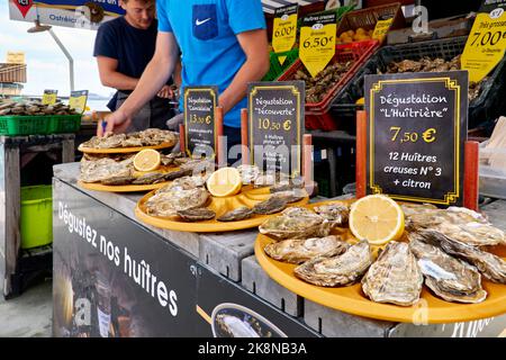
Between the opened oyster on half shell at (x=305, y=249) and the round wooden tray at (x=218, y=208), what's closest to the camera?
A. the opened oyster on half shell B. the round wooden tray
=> A
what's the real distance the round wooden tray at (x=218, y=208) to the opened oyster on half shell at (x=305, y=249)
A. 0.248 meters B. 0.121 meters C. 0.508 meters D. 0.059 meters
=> A
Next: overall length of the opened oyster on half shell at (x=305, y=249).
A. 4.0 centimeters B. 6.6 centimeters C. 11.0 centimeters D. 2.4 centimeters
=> C
